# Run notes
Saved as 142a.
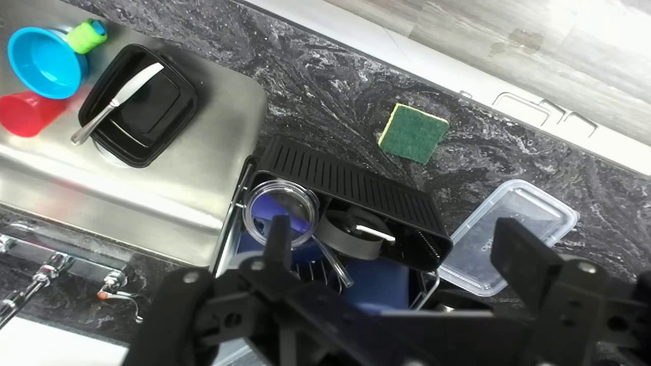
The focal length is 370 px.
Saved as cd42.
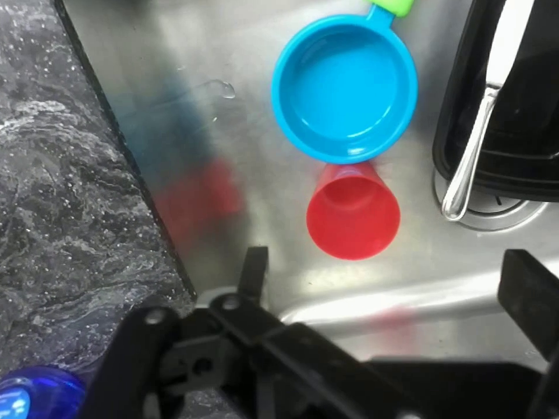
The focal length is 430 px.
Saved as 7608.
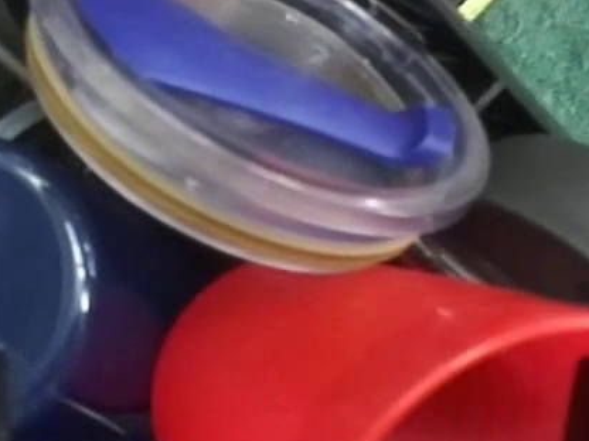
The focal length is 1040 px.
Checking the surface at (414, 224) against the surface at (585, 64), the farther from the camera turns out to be the surface at (585, 64).
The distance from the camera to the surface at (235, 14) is 0.195 m.
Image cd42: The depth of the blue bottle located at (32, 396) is 0.356 m.
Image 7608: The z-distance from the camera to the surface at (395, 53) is 0.195 m.
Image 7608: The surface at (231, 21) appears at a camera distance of 0.194 m.
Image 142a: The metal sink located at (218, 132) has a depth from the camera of 0.726 m.
